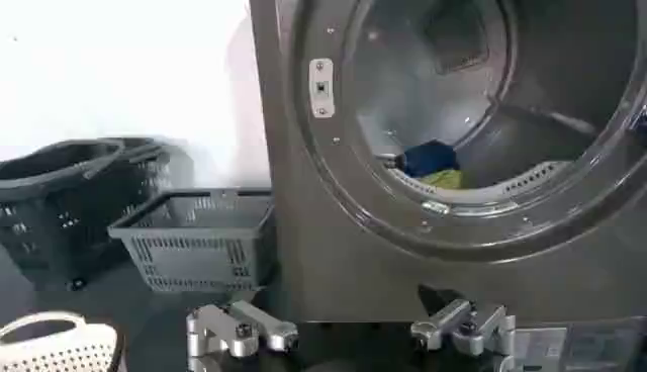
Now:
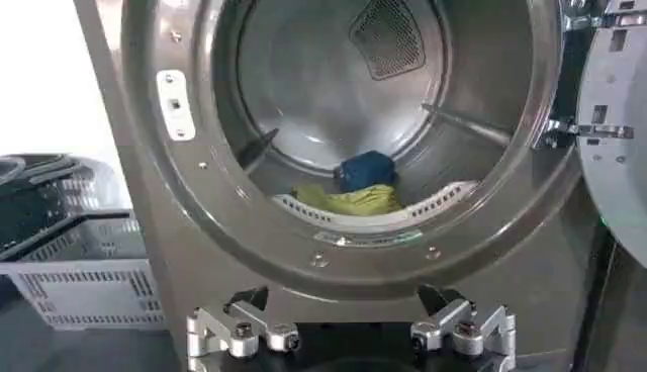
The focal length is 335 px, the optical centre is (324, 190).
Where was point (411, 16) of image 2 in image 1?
[478, 15]
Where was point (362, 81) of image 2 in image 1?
[427, 75]
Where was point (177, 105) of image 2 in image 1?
[322, 88]
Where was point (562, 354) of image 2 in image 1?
[639, 320]
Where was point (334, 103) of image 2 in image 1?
[398, 96]
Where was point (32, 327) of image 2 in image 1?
[134, 287]
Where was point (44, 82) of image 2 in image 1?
[137, 73]
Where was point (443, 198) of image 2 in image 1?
[535, 175]
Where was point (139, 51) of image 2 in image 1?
[300, 42]
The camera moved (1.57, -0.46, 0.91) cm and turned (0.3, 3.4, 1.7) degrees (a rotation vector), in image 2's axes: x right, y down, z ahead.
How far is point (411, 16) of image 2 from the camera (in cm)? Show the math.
Same point in image 1: (478, 15)
Lens distortion: small
With the camera's turn undone = (478, 15) rotated by (-0.3, -3.4, -1.7) degrees = (449, 17)
Parallax in x = 449 − 411 = 38 px
Pixels from centre = 449 − 324 = 125 px
Depth = (focal length × move right − pixels from centre × move ahead) ÷ parallax = (335 × 1.57 − 125 × 0.91) ÷ 38 = (525.95 − 113.75) ÷ 38 = 412.2 ÷ 38 = 10.8 cm
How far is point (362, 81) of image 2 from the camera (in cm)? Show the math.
Same point in image 1: (427, 75)
Lens distortion: small
With the camera's turn undone = (427, 75) rotated by (-0.3, -3.4, -1.7) degrees = (402, 76)
Parallax in x = 402 − 362 = 40 px
Pixels from centre = 402 − 324 = 78 px
Depth = (focal length × move right − pixels from centre × move ahead) ÷ parallax = (335 × 1.57 − 78 × 0.91) ÷ 40 = (525.95 − 70.98) ÷ 40 = 454.97 ÷ 40 = 11.4 cm
